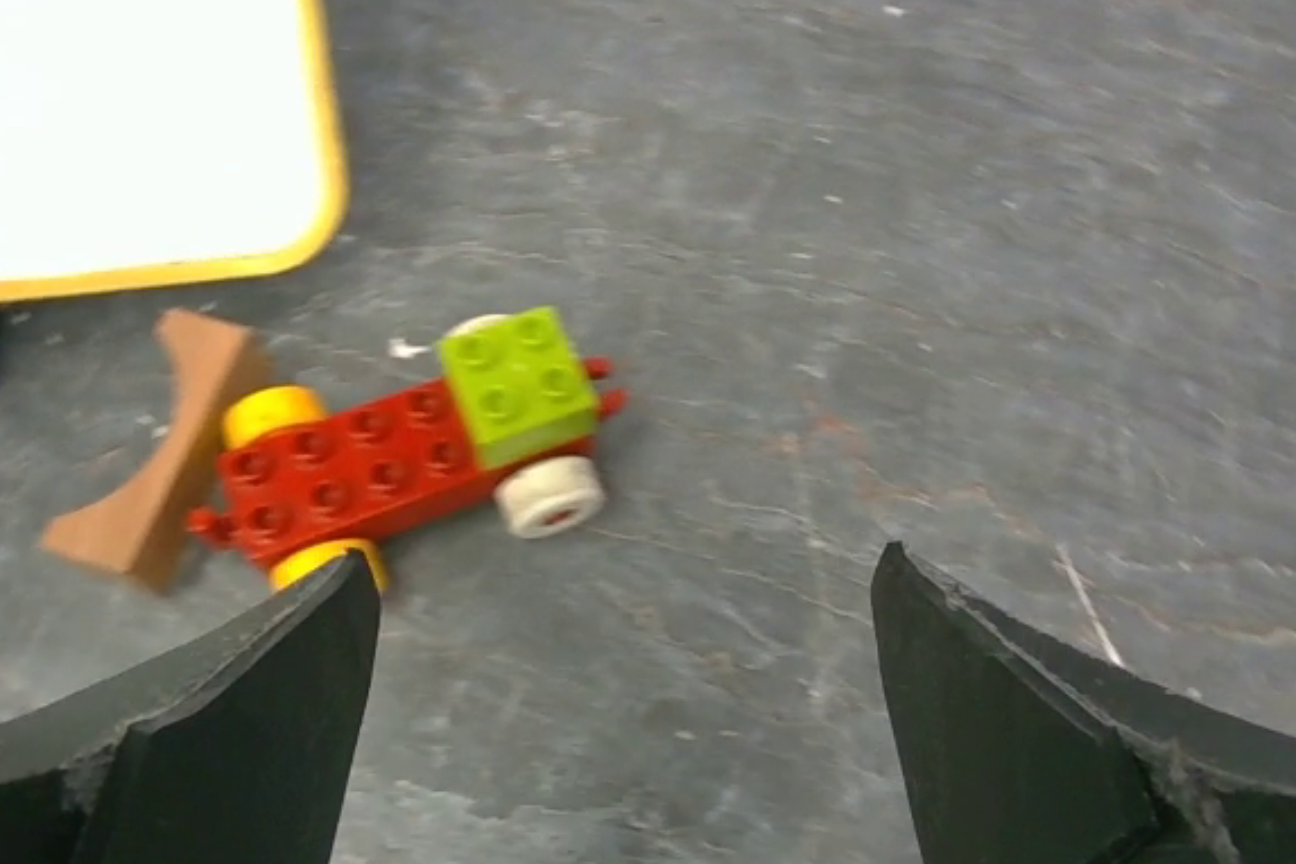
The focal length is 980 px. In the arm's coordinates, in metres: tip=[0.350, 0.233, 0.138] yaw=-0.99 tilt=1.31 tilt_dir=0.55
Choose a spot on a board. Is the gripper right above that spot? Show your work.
Board: at (10, 105)
Going straight down, the gripper lands at: (584, 718)
Error right in the image: about -0.158 m
Error up in the image: about 0.148 m
Image right, in the arm's axes = (cos(yaw), sin(yaw)) = (cos(-0.99), sin(-0.99)) = (0.549, -0.836)
Image up, in the arm's axes = (-sin(yaw), cos(yaw)) = (0.836, 0.549)
Move = error right * image right + error up * image up = -0.158 * (0.549, -0.836) + 0.148 * (0.836, 0.549) = (0.037, 0.213) m
Goal = tip + move = (0.350, 0.233) + (0.037, 0.213) = (0.387, 0.446) m
Distance to move = sqrt(0.037^2 + 0.213^2) = 0.216 m
Lined up (within 0.02 m)? 0.216 >= 0.02, so no
